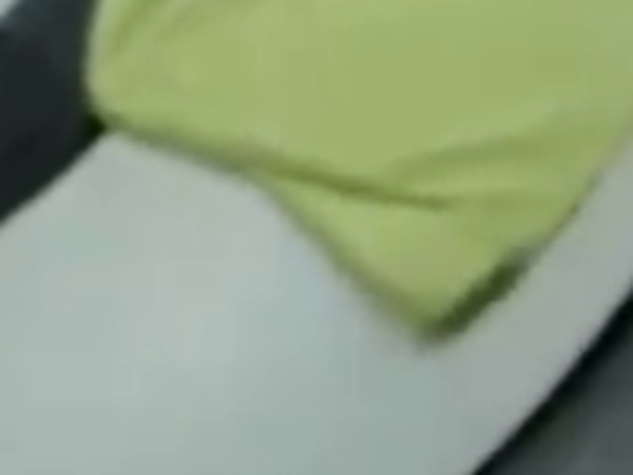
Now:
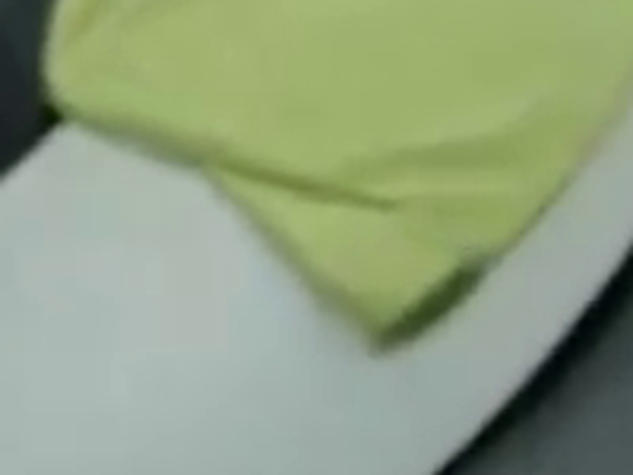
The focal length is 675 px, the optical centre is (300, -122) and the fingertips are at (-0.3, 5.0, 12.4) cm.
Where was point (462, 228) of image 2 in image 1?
[510, 222]
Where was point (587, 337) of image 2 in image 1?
[623, 328]
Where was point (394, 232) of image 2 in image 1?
[444, 229]
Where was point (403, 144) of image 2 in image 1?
[442, 146]
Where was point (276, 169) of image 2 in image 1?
[324, 172]
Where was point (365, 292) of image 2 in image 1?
[415, 289]
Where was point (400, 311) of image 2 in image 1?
[449, 306]
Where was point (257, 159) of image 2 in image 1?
[305, 164]
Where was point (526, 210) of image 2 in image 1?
[562, 207]
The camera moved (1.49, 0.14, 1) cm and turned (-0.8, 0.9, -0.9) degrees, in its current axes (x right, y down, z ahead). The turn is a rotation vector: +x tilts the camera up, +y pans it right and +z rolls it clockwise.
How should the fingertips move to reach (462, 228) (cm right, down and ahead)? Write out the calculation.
Same point in image 1: (510, 222)
Lens distortion: too large to triangulate
Estimated depth: about 28.5 cm
Right of the camera: about 7.7 cm
Down from the camera: about 16.7 cm
From the fingertips = (right, down, depth) - fingertips = (7.7, 16.7, 28.5) - (-0.3, 5.0, 12.4) = (8.0, 11.7, 16.1) cm
Between the fingers? no
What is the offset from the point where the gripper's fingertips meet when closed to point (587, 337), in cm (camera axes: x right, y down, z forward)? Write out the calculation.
Same point in image 1: (623, 328)
Lens distortion: too large to triangulate
Estimated depth: about 24.1 cm
Right of the camera: about 13.4 cm
Down from the camera: about 21.5 cm
From the fingertips = (right, down, depth) - fingertips = (13.4, 21.5, 24.1) - (-0.3, 5.0, 12.4) = (13.7, 16.5, 11.7) cm
Between the fingers? no
